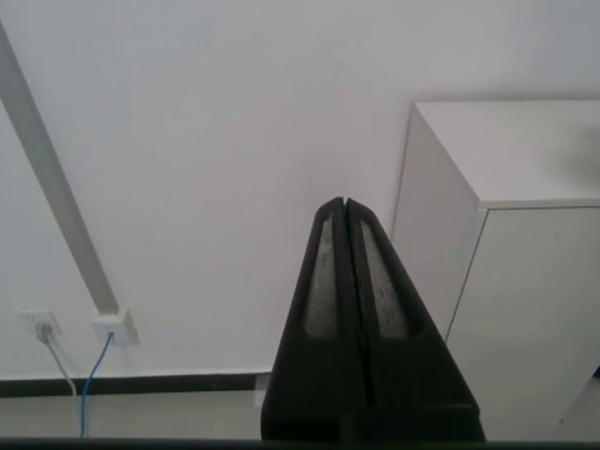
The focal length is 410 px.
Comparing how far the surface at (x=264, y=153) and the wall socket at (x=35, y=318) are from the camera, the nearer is the surface at (x=264, y=153).
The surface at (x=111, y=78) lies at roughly 53.9 cm from the camera.
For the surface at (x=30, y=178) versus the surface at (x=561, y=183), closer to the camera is the surface at (x=561, y=183).
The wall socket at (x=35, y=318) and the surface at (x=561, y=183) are 90.6 cm apart.
